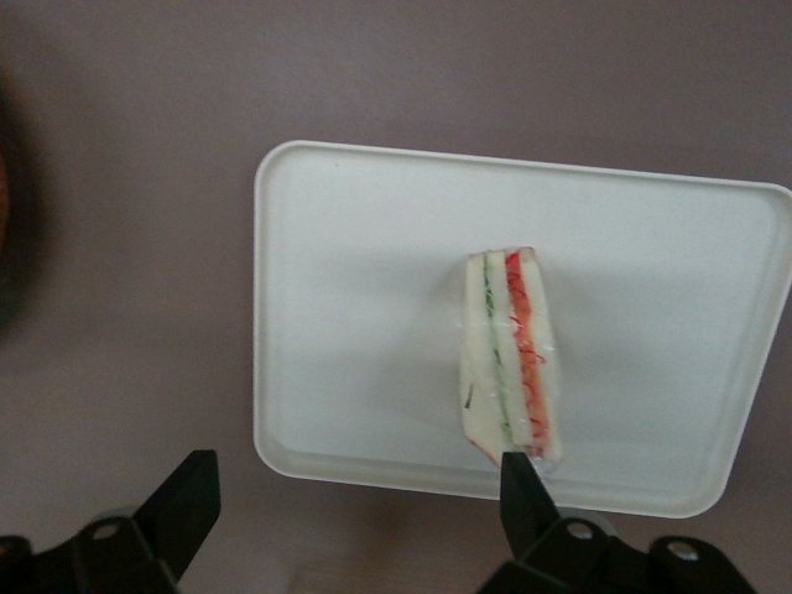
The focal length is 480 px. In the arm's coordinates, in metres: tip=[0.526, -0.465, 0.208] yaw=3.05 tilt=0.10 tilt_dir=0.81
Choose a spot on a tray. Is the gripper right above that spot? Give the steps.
Tray: at (360, 309)
Spot straight below the gripper: (398, 306)
Offset right in the picture ≈ -0.029 m
Offset up in the picture ≈ -0.003 m
Picture right, in the arm's axes = (cos(yaw), sin(yaw)) = (cos(3.05), sin(3.05)) = (-0.996, 0.091)
Picture up, in the arm's axes = (-sin(yaw), cos(yaw)) = (-0.091, -0.996)
Move = offset right * picture right + offset up * picture up = -0.029 * (-0.996, 0.091) + (-0.003) * (-0.091, -0.996) = (0.029, 0.000) m
New position = tip + move = (0.526, -0.465) + (0.029, 0.000) = (0.555, -0.465) m
Distance to move = sqrt(0.029^2 + 0.000^2) = 0.029 m
Lined up (within 0.02 m)? 0.029 >= 0.02, so no
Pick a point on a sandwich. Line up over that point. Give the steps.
Sandwich: at (506, 360)
Spot straight below the gripper: (398, 306)
Offset right in the picture ≈ 0.071 m
Offset up in the picture ≈ -0.018 m
Picture right, in the arm's axes = (cos(yaw), sin(yaw)) = (cos(3.05), sin(3.05)) = (-0.996, 0.091)
Picture up, in the arm's axes = (-sin(yaw), cos(yaw)) = (-0.091, -0.996)
Move = offset right * picture right + offset up * picture up = 0.071 * (-0.996, 0.091) + (-0.018) * (-0.091, -0.996) = (-0.069, 0.024) m
New position = tip + move = (0.526, -0.465) + (-0.069, 0.024) = (0.457, -0.441) m
Distance to move = sqrt((-0.069)^2 + 0.024^2) = 0.073 m
Lined up before the move (within 0.02 m)? 0.073 >= 0.02, so no
